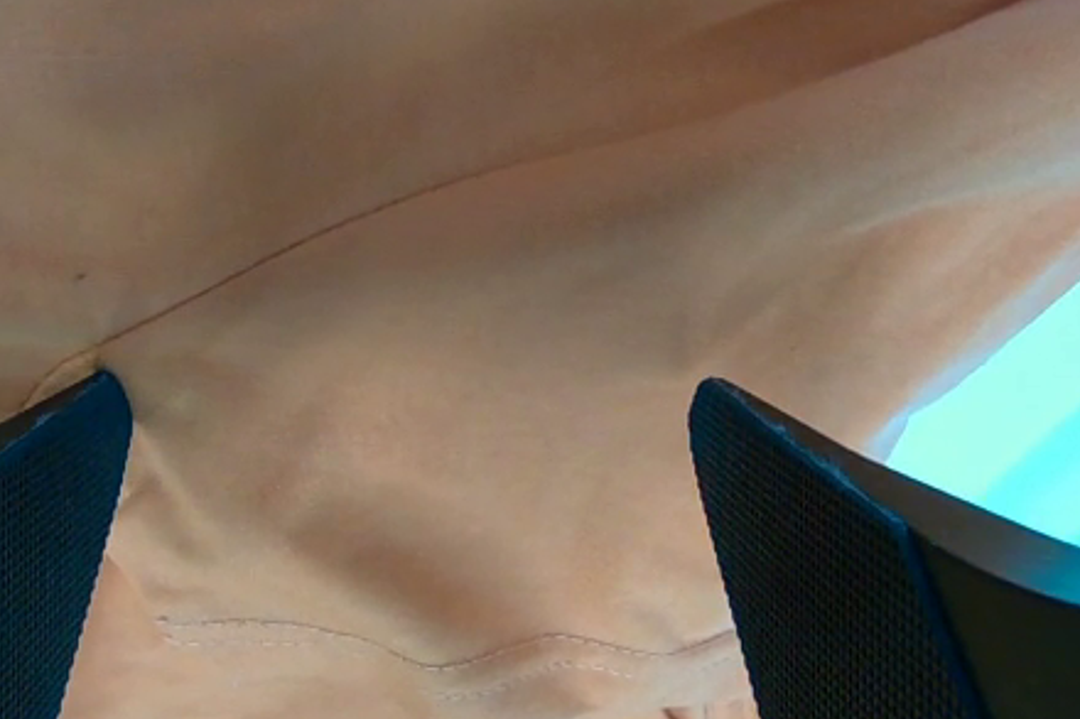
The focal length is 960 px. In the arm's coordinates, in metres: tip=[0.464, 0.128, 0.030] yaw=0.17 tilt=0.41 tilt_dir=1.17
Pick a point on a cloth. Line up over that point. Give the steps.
Cloth: at (371, 104)
Spot straight below the gripper: (396, 371)
Gap right in the image ≈ -0.003 m
Gap up in the image ≈ 0.045 m
Image right, in the arm's axes = (cos(yaw), sin(yaw)) = (cos(0.17), sin(0.17)) = (0.986, 0.169)
Image up, in the arm's axes = (-sin(yaw), cos(yaw)) = (-0.169, 0.986)
Move = gap right × image right + gap up × image up = -0.003 × (0.986, 0.169) + 0.045 × (-0.169, 0.986) = (-0.011, 0.044) m
New position = tip + move = (0.464, 0.128) + (-0.011, 0.044) = (0.453, 0.172) m
Distance to move = √((-0.011)² + 0.044²) = 0.045 m
Lined up before the move (within 0.02 m)? 0.045 ≥ 0.02, so no
